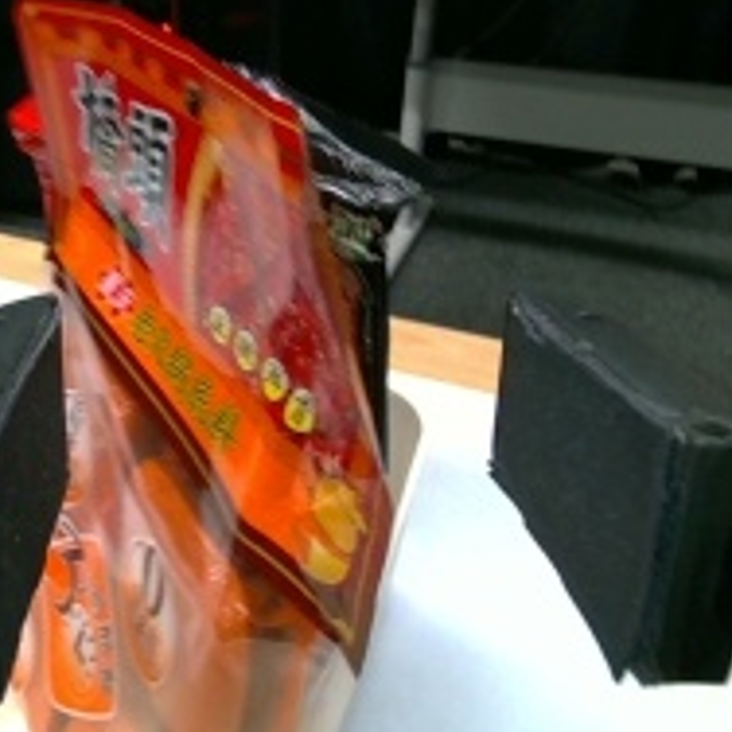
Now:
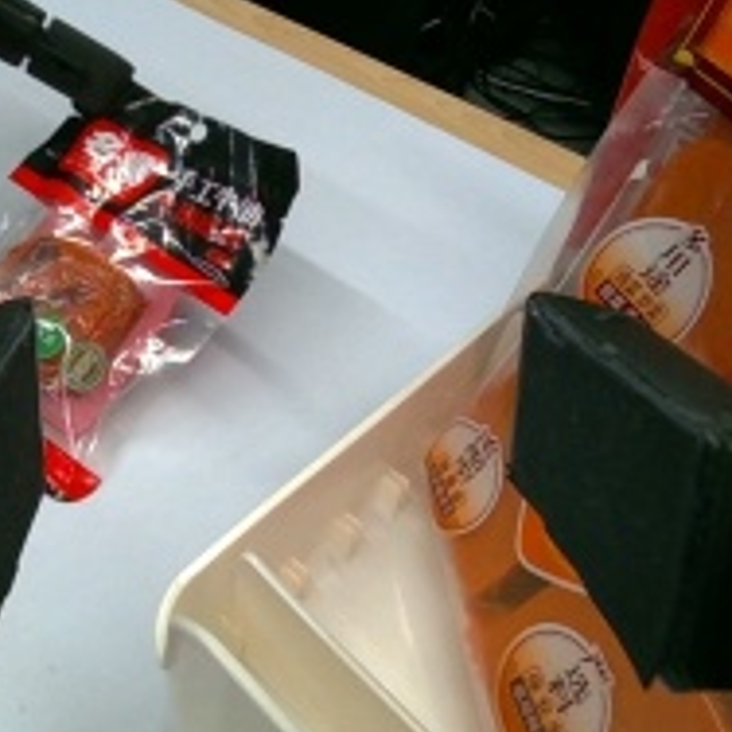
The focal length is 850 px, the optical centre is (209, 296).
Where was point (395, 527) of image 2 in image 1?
hidden
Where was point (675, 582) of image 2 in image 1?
on the gripper
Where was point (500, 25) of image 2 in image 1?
hidden
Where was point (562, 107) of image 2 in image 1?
hidden
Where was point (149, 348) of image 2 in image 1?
out of view
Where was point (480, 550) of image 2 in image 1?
[34, 702]
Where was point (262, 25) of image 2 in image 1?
out of view
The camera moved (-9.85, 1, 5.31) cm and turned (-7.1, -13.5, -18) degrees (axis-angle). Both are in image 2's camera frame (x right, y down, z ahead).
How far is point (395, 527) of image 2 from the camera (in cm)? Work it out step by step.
Same point in image 1: hidden, so can't triangulate
Depth ≈ 28.4 cm
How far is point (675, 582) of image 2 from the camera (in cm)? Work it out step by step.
Same point in image 1: it moves with the camera, so can't triangulate
Depth ≈ 7.1 cm
